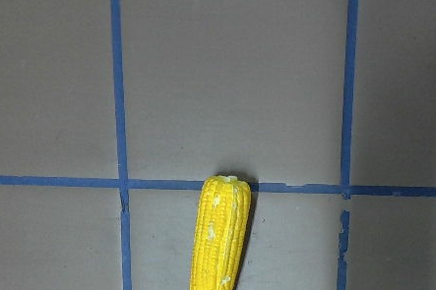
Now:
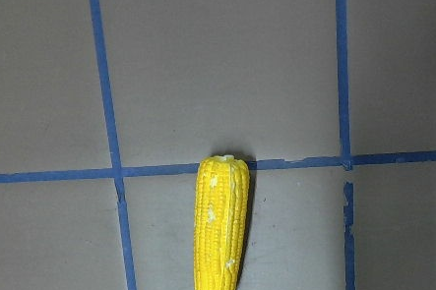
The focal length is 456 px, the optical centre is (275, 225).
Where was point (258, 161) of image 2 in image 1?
[260, 183]
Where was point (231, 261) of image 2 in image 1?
[227, 278]
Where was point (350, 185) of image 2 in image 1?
[347, 213]
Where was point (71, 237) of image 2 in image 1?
[72, 242]
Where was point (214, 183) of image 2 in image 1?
[216, 202]
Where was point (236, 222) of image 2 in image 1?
[235, 241]
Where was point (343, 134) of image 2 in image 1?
[344, 164]
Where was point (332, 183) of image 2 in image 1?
[329, 210]
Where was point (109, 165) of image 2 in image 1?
[116, 176]
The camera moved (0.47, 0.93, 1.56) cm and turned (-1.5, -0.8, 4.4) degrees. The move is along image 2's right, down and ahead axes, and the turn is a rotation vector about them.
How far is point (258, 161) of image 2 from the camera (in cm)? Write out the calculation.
Same point in image 1: (260, 183)
Lens distortion: small
Corrected for the turn = (260, 183) rotated by (1.5, 0.8, -4.4) degrees = (263, 172)
Parallax in y = 172 - 161 = 11 px
Pixels from centre = 172 - 225 = -53 px
Depth = (focal length * move down - pixels from centre * move ahead) / parallax = (456 * 0.93 - (-53) * 1.56) / 11 = (424.08 - (-82.68)) / 11 = 506.76 / 11 = 46.1 cm
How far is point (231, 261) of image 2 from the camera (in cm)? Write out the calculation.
Same point in image 1: (227, 278)
Lens distortion: small
Corrected for the turn = (227, 278) rotated by (1.5, 0.8, -4.4) degrees = (237, 269)
Parallax in y = 269 - 261 = 8 px, too small to triangulate
Depth: about 44.5 cm
